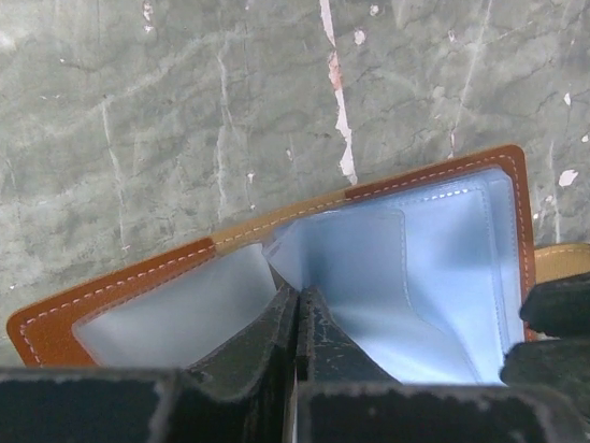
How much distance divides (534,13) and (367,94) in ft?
0.209

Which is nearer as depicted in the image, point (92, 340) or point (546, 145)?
point (92, 340)

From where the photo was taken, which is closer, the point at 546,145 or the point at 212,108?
the point at 212,108

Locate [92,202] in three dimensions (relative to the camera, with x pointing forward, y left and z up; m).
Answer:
(0.133, 0.056, 0.005)

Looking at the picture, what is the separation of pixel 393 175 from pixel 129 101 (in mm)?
82

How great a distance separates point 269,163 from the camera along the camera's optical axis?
14.1 cm

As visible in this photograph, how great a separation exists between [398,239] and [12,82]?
0.380 feet

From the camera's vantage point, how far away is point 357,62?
0.140 metres

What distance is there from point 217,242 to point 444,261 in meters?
0.075

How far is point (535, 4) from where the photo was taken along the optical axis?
149mm

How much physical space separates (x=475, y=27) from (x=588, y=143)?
0.214 feet

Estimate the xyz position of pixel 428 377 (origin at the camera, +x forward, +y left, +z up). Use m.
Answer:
(0.158, -0.047, -0.055)

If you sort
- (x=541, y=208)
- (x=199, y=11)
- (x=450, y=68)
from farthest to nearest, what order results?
(x=541, y=208), (x=450, y=68), (x=199, y=11)

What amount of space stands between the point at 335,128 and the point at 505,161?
64 mm

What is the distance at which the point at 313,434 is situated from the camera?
0.031 m

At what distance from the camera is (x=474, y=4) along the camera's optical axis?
144 millimetres

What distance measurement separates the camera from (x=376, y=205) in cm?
14.7

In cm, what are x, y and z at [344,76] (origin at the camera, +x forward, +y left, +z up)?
(14.0, -1.5, 4.3)

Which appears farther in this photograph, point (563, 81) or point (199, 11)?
point (563, 81)

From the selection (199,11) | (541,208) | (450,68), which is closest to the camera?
(199,11)

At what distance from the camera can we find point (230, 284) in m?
0.144

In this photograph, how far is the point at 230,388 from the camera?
0.069 m

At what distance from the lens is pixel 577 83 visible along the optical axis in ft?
0.524
